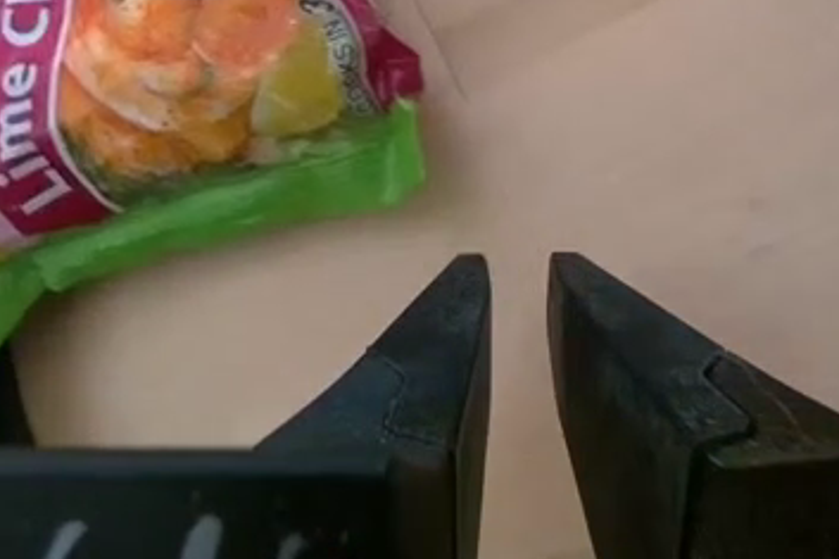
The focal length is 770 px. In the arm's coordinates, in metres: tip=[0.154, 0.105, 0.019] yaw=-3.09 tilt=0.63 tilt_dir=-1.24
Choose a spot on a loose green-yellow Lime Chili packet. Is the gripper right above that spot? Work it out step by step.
Loose green-yellow Lime Chili packet: at (112, 41)
Where the gripper would land: (541, 315)
Offset right in the picture ≈ -0.068 m
Offset up in the picture ≈ 0.046 m
Picture right, in the arm's axes = (cos(yaw), sin(yaw)) = (cos(-3.09), sin(-3.09)) = (-0.999, -0.052)
Picture up, in the arm's axes = (-sin(yaw), cos(yaw)) = (0.052, -0.999)
Move = offset right × picture right + offset up × picture up = -0.068 × (-0.999, -0.052) + 0.046 × (0.052, -0.999) = (0.070, -0.042) m
New position = tip + move = (0.154, 0.105) + (0.070, -0.042) = (0.224, 0.063) m
Distance to move = √(0.070² + (-0.042)²) = 0.082 m
Lined up (within 0.02 m)? 0.082 ≥ 0.02, so no
